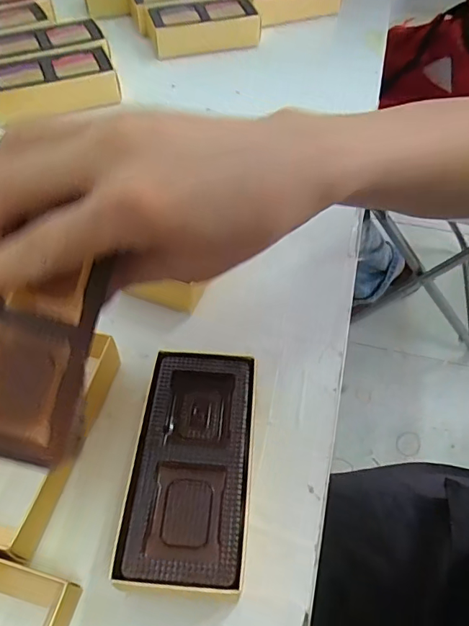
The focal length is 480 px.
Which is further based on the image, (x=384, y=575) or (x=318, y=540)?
(x=384, y=575)

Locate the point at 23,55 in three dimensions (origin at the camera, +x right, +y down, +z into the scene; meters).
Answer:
(-0.196, -0.240, 0.447)

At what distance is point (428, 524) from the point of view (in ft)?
1.218

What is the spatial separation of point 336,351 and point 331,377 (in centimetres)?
1.8

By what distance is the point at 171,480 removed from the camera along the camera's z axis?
0.230 meters

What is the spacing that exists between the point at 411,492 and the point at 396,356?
77.8 cm

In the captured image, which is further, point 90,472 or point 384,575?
point 384,575

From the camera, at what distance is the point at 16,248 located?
177 millimetres

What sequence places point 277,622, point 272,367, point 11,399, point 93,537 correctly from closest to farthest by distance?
1. point 11,399
2. point 277,622
3. point 93,537
4. point 272,367

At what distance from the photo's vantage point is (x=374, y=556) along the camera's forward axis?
1.153 ft

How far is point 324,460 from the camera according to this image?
26.4cm

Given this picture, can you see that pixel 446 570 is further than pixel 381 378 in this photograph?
No

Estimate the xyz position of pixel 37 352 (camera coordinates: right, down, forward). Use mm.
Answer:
(-80, 16, 195)

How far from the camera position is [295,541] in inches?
9.38

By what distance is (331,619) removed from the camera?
332 mm

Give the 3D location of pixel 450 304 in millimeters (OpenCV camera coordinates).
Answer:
(470, -19, 1043)

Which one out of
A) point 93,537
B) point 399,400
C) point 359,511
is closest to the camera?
point 93,537

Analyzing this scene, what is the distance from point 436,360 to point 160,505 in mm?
1056

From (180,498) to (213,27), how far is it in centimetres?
45.7

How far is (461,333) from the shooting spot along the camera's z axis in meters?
1.100

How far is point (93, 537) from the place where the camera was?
241 millimetres

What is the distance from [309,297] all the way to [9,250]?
20.1 cm
